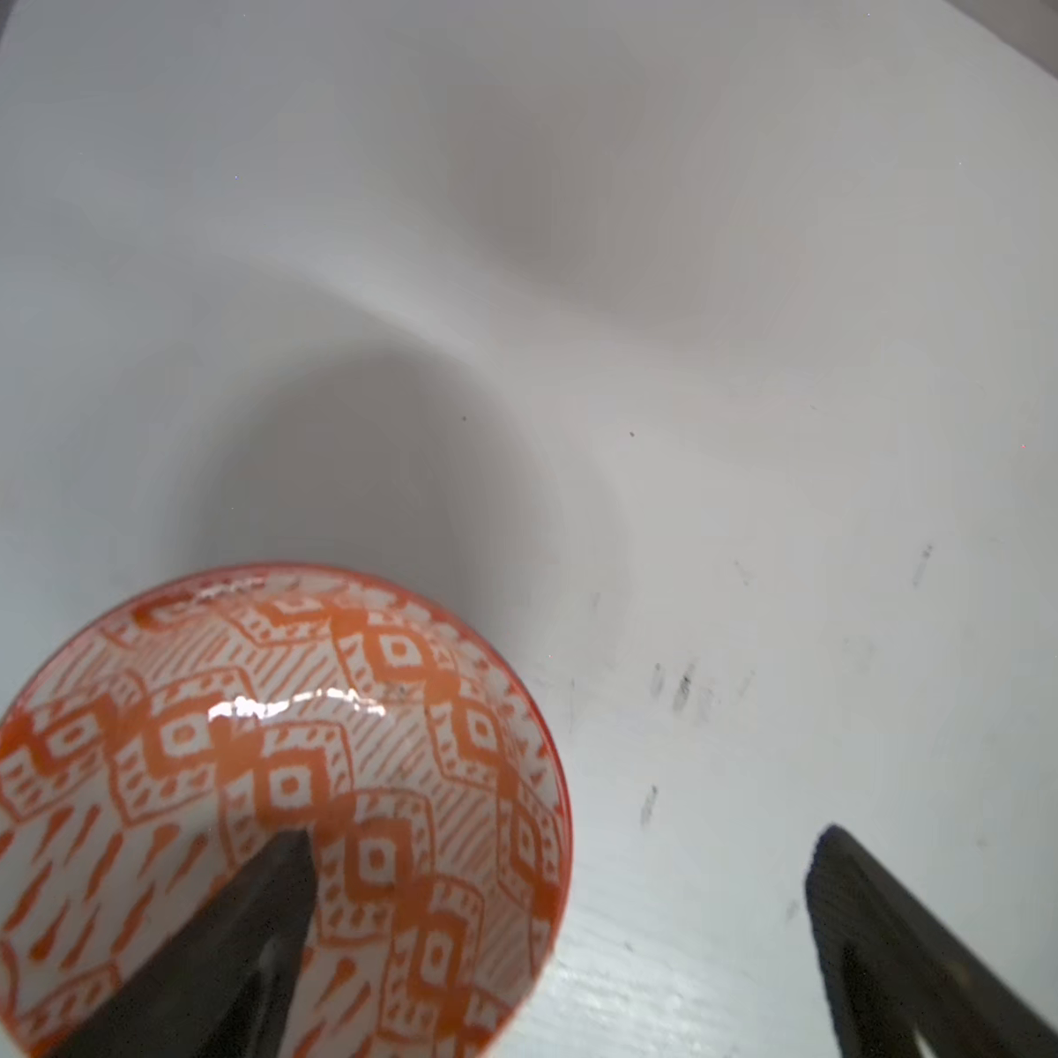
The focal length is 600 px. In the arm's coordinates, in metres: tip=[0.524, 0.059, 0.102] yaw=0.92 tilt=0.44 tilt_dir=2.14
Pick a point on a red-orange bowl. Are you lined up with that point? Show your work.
Red-orange bowl: at (152, 760)
Where the gripper would land: (527, 766)
Error right in the image ≈ -0.077 m
Error up in the image ≈ 0.002 m
Image right, in the arm's axes = (cos(yaw), sin(yaw)) = (cos(0.92), sin(0.92)) = (0.606, 0.796)
Image up, in the arm's axes = (-sin(yaw), cos(yaw)) = (-0.796, 0.606)
Move = error right * image right + error up * image up = -0.077 * (0.606, 0.796) + 0.002 * (-0.796, 0.606) = (-0.048, -0.060) m
New position = tip + move = (0.524, 0.059) + (-0.048, -0.060) = (0.476, -0.001) m
Length of the move = sqrt((-0.048)^2 + (-0.060)^2) = 0.077 m
Lined up (within 0.02 m)? 0.077 >= 0.02, so no
